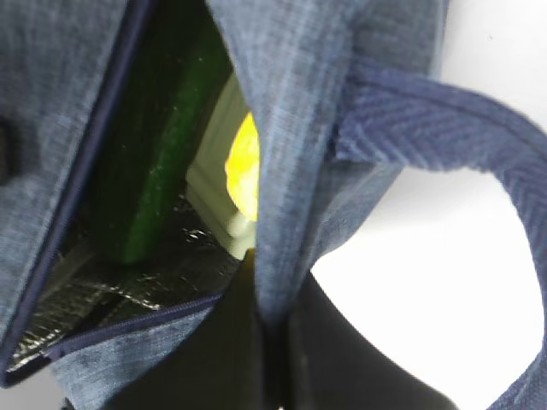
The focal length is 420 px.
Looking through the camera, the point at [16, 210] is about 13.5 centimeters away.
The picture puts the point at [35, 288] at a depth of 14.5 centimeters.
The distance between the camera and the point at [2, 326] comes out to 14.4 centimeters.
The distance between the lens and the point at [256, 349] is 7.3 centimeters.
